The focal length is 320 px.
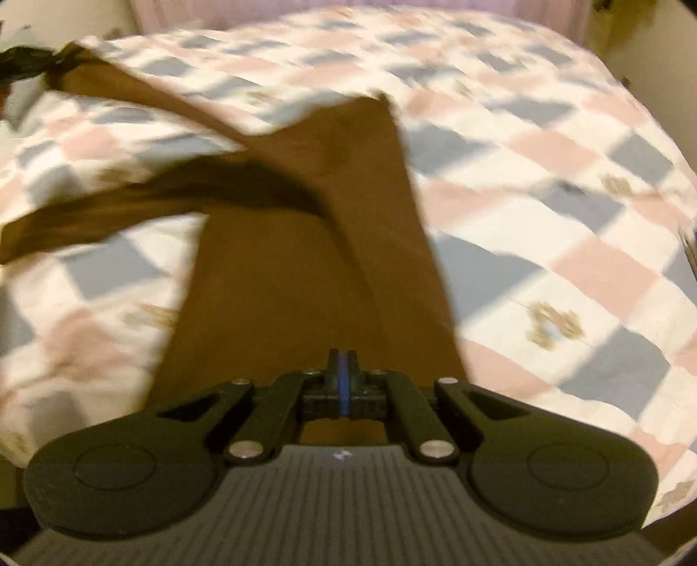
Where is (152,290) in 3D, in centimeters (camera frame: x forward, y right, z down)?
(36.8, -24.5, 1.7)

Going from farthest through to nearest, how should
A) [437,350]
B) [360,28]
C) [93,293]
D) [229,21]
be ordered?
[229,21]
[360,28]
[93,293]
[437,350]

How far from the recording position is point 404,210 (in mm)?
395

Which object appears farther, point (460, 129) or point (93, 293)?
point (460, 129)

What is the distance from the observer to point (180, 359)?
31.4cm

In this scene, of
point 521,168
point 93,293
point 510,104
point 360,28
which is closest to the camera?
point 93,293

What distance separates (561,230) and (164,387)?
1.719 ft

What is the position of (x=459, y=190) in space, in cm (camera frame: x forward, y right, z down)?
(41.8, 16.0, -11.9)

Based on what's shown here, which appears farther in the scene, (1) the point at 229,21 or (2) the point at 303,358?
(1) the point at 229,21

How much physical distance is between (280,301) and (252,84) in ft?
1.845

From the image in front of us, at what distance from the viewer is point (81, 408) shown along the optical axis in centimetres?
29.2

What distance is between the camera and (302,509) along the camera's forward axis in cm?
4.1

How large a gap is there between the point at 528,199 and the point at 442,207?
13.6 centimetres

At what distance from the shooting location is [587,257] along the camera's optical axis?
33.9 centimetres

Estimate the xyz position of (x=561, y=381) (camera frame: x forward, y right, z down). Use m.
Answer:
(0.271, 0.228, 0.109)

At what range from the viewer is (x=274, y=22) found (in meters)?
0.864

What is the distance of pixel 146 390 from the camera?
30.5cm

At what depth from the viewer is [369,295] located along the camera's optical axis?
1.109 ft

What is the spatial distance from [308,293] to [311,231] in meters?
0.084

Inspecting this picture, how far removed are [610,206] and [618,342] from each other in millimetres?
238

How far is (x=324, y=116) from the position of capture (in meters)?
0.502

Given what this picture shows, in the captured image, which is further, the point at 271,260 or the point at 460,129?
the point at 460,129

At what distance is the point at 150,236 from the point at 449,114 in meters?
0.532
